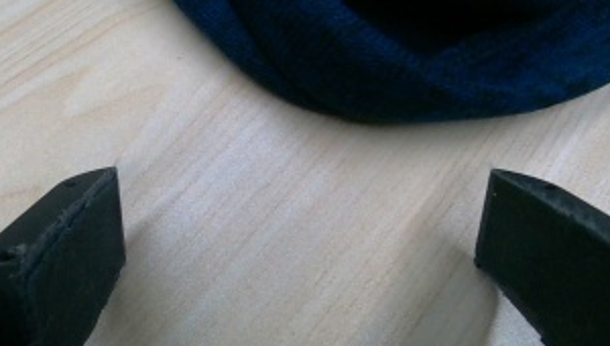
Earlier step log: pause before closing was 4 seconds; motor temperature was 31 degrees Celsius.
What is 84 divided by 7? It is 12
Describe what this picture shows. A dark blue piece of fabric lies on a pale wood-grain surface, with two dark gripper fingers reaching in from the left and right sides.
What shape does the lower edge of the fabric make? Its lower edge makes a smooth, rounded curve.
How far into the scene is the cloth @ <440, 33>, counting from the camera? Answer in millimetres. around 122 millimeters
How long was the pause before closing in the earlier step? 4 seconds
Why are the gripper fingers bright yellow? The gripper fingers aren't bright yellow; they are dark, close to black.
